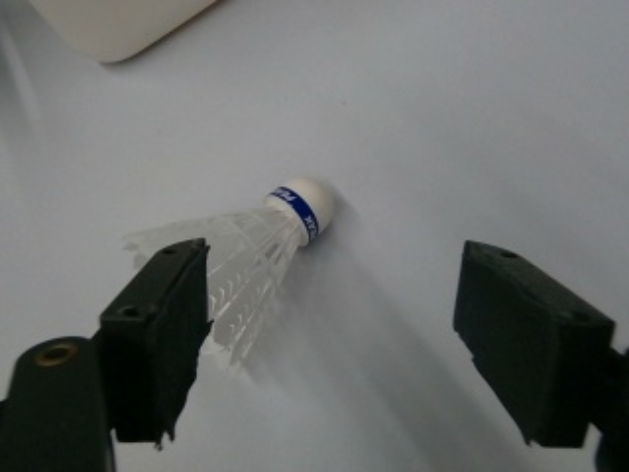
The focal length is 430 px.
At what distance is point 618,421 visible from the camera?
6.4 centimetres

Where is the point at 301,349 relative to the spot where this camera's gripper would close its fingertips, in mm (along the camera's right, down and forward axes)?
(-8, 38, 54)

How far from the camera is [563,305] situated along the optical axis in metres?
0.07

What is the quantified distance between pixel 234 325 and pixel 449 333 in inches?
3.18

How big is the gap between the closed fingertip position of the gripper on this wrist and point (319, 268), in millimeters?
68

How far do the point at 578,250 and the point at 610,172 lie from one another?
3.8 cm

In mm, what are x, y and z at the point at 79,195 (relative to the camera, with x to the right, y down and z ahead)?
(-131, -22, 229)

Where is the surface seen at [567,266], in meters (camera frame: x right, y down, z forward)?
(0.090, 0.011, 0.158)

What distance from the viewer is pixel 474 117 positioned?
19.7 centimetres

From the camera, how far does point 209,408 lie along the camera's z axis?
16.4 cm

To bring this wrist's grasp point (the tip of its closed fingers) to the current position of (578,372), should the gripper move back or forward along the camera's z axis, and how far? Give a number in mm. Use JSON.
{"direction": "back", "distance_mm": 43}

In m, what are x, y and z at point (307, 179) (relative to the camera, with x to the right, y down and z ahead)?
(-0.003, -0.023, 0.177)

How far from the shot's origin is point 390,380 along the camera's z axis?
0.508 feet

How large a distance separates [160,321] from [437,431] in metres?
0.11

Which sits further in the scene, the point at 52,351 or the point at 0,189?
the point at 0,189

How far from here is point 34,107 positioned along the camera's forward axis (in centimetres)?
27.2

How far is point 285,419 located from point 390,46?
0.620ft

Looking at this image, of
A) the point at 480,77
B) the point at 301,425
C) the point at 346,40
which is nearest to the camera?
the point at 301,425

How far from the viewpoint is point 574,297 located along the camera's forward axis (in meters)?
0.07

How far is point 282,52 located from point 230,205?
0.333 feet

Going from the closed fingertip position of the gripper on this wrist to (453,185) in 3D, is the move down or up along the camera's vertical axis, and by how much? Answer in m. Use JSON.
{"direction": "up", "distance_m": 0.028}

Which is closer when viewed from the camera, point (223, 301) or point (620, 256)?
point (223, 301)

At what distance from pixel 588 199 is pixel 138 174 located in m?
0.21

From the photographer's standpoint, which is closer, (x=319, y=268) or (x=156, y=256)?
(x=156, y=256)

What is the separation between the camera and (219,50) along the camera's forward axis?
256 mm

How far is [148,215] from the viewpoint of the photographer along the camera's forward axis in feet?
0.70

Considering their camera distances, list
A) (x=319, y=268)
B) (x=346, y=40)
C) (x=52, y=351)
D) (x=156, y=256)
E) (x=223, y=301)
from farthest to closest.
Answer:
1. (x=346, y=40)
2. (x=319, y=268)
3. (x=223, y=301)
4. (x=156, y=256)
5. (x=52, y=351)
